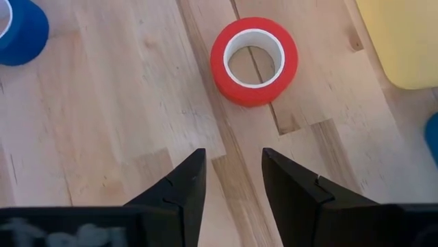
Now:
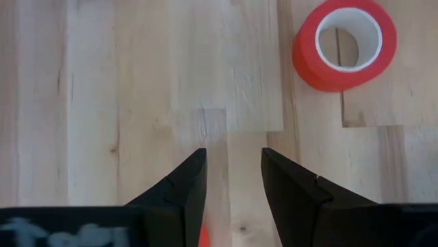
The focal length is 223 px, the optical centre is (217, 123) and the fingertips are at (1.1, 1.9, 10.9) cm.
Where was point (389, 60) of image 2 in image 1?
[295, 66]
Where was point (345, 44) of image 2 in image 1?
[260, 58]
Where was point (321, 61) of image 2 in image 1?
[236, 84]
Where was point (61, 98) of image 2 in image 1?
[4, 183]
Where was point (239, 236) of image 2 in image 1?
out of view
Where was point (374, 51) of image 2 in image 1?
[280, 62]
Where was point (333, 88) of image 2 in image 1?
[259, 103]
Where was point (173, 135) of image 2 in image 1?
[123, 187]
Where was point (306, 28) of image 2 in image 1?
[214, 57]
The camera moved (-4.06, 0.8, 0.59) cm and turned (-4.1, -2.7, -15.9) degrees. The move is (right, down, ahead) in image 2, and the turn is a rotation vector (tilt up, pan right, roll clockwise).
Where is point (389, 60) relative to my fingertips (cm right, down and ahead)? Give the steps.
In image 1: (295, 66)
Lens distortion: small
Without the rotation = (295, 66) rotated by (4.1, 2.7, 15.9) degrees = (324, 74)
Shift in x = 324 - 389 = -65 px
Pixels from centre = 324 - 217 = 107 px
Depth = (focal length * move right - pixels from centre * move ahead) / shift = (223 * (-4.06) - 107 * 0.59) / (-65) = (-905.38 - 63.13) / (-65) = -968.51 / (-65) = 14.9 cm
Right of the camera = (x - centre x) * depth / focal length = (389 - 217) * 14.9 / 223 = 11.5 cm
Down from the camera = (y - centre y) * depth / focal length = (60 - 123) * 14.9 / 223 = -4.2 cm
From the fingertips = (right, down, depth) - fingertips = (11.5, -4.2, 14.9) - (1.1, 1.9, 10.9) = (10.4, -6.1, 4.0) cm
Between the fingers? no
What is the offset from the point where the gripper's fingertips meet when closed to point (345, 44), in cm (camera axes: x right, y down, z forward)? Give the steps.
In image 1: (260, 58)
Lens distortion: small
Without the rotation = (260, 58) rotated by (4.1, 2.7, 15.9) degrees = (291, 56)
Shift in x = 291 - 345 = -54 px
Pixels from centre = 291 - 217 = 74 px
Depth = (focal length * move right - pixels from centre * move ahead) / shift = (223 * (-4.06) - 74 * 0.59) / (-54) = (-905.38 - 43.66) / (-54) = -949.04 / (-54) = 17.6 cm
Right of the camera = (x - centre x) * depth / focal length = (345 - 217) * 17.6 / 223 = 10.1 cm
Down from the camera = (y - centre y) * depth / focal length = (44 - 123) * 17.6 / 223 = -6.2 cm
From the fingertips = (right, down, depth) - fingertips = (10.1, -6.2, 17.6) - (1.1, 1.9, 10.9) = (9.0, -8.1, 6.7) cm
Between the fingers? no
